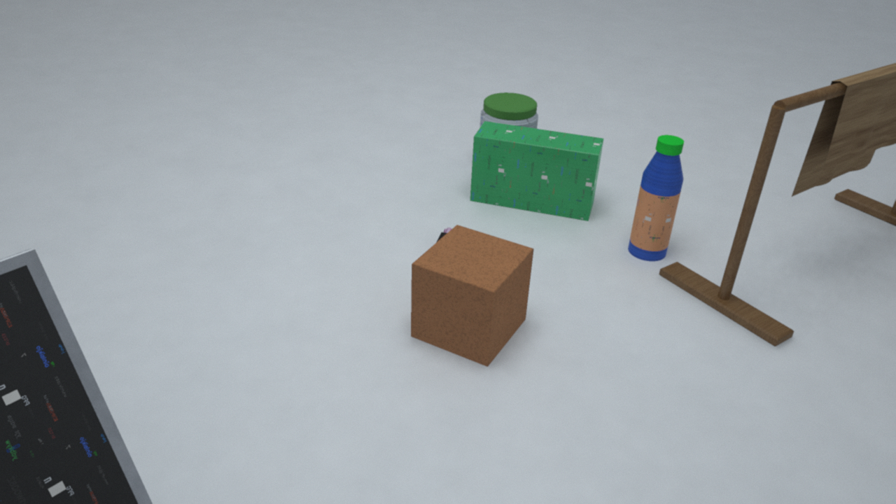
Prompt: what is distance of the spot at pixel (824, 107) to the camera
Tell me briefly.
Response: Somewhere near 30.4 in.

Prompt: What's the range from the camera to the box at (535, 169)? Answer in a sentence.
Response: It's about 37.9 in away.

Prompt: Report the depth value at the bottle at (657, 201). Tell me briefly.
Response: 33.7 in or so.

Prompt: Which sits further from the lens, the spot at pixel (321, 142) or the spot at pixel (184, 286)? Tell me briefly.
Response: Farther: the spot at pixel (321, 142)

